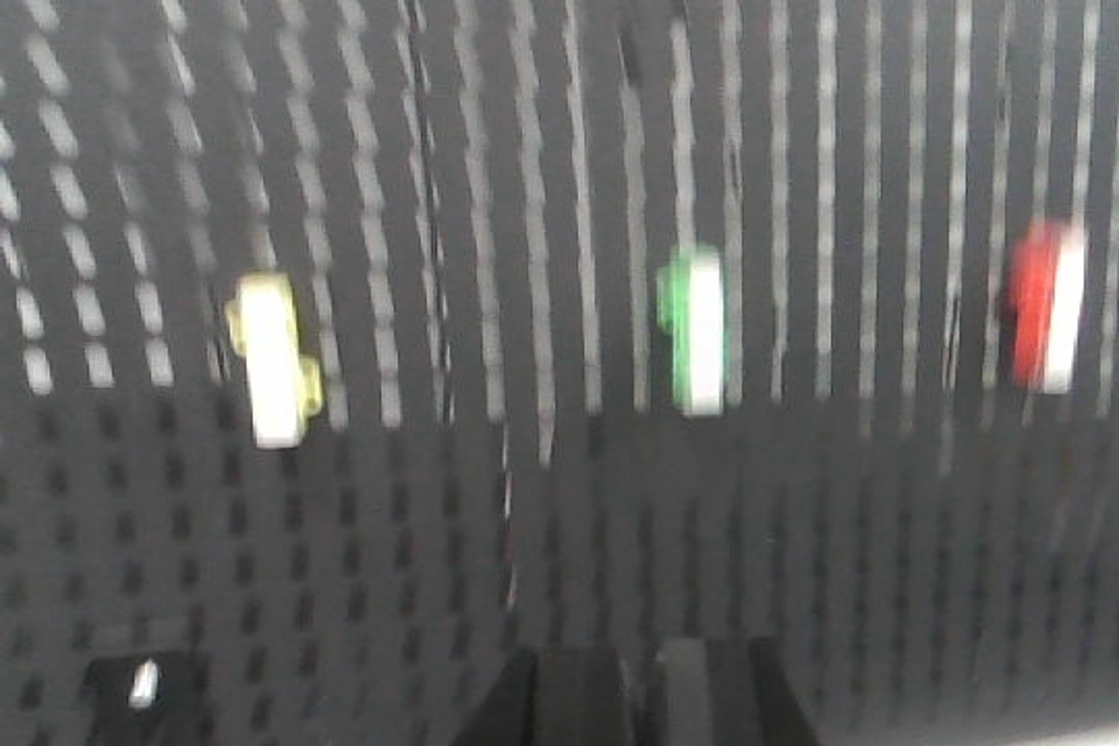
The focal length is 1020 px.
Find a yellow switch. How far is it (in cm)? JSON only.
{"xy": [274, 357], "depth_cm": 29.0}
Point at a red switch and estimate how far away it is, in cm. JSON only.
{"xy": [1047, 307], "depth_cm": 34.4}
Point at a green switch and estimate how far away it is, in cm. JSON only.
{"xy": [697, 326], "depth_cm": 31.3}
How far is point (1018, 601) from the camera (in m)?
0.381
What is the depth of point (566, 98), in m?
0.305
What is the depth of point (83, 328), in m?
0.287
